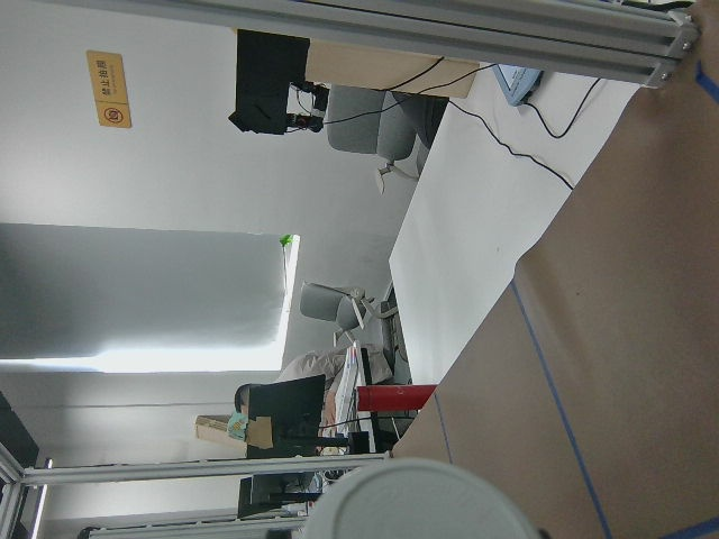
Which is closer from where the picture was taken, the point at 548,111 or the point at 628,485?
the point at 628,485

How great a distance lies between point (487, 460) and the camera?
2.937ft

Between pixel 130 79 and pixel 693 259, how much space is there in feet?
8.57

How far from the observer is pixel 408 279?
1645mm

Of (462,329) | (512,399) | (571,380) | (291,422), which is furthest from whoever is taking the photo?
(291,422)

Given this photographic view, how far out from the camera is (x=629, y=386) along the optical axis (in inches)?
22.71

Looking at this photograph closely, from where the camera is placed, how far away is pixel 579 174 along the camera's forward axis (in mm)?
838

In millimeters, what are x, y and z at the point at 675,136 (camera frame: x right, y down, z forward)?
(318, -133, 523)

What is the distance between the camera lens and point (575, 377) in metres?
0.67

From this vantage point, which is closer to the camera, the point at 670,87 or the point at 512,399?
the point at 670,87

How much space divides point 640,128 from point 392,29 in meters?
0.31

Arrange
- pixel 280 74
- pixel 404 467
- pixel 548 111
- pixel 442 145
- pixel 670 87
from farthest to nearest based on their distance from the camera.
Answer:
pixel 442 145 → pixel 280 74 → pixel 548 111 → pixel 670 87 → pixel 404 467

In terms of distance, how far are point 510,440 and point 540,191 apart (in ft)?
1.44

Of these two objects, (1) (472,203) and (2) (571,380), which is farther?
(1) (472,203)

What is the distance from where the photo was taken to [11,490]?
118.8 cm

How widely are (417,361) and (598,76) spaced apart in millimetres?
1124

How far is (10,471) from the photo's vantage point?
3.806 feet

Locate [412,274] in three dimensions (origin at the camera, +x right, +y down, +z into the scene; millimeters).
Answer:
(160, 21, 1599)

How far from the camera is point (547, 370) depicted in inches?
28.70

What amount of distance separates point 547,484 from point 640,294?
0.32 metres

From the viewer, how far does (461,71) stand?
3.940ft

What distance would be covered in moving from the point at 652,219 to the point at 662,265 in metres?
0.05

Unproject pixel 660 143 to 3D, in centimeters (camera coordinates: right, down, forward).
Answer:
(31.3, -13.1, 54.2)
